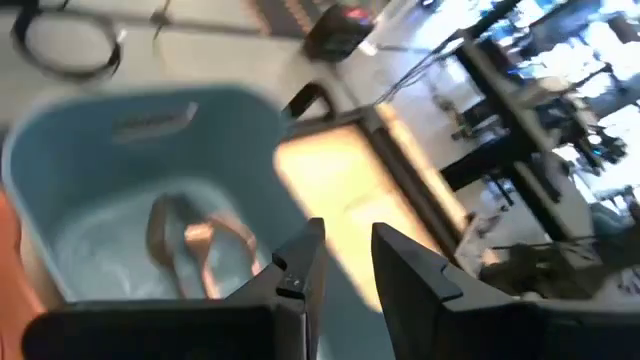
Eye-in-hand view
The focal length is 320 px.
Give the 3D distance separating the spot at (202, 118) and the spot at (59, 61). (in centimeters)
128.2cm
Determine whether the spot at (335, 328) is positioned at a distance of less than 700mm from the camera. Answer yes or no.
yes
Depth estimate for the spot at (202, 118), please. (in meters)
0.246m
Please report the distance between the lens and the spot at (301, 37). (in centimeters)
245.3cm
